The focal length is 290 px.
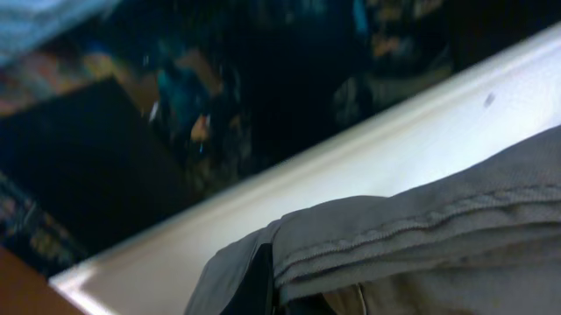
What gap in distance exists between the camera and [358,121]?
674mm

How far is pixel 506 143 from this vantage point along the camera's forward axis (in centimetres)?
66.5

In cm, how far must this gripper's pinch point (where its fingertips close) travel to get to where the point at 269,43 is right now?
57.4

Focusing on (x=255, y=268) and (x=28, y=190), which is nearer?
(x=255, y=268)

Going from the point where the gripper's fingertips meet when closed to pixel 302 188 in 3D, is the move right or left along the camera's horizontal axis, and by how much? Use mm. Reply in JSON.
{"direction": "right", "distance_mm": 49}

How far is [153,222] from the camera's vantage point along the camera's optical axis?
72.1 centimetres

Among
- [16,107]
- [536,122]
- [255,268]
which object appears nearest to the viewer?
[255,268]

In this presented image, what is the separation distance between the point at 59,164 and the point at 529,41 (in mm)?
1086

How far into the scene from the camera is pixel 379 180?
2.172ft

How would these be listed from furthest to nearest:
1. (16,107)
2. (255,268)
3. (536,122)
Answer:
(536,122) > (16,107) > (255,268)

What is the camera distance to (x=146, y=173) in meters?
0.674

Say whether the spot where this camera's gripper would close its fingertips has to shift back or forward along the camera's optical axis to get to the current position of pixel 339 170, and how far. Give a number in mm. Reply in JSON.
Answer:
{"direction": "forward", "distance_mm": 542}

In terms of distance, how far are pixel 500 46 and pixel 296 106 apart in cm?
48.3

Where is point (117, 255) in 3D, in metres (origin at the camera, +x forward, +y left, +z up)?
(0.660, 0.383, -0.227)

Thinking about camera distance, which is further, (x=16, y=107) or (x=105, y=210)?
(x=105, y=210)

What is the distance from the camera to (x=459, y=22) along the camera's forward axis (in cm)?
61.5

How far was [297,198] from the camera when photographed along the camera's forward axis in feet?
2.139

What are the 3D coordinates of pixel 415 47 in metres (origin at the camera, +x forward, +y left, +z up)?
(0.625, -0.297, 0.245)

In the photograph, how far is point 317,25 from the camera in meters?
0.593

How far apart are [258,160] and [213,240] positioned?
0.215m

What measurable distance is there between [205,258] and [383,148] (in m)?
0.492

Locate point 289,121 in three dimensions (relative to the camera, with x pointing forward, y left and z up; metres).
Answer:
(0.660, -0.019, 0.085)

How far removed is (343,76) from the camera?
634mm

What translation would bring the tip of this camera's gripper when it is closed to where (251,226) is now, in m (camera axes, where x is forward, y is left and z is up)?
(0.572, 0.070, -0.126)

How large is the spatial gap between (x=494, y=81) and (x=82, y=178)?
3.112ft

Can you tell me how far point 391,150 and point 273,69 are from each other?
31.6cm
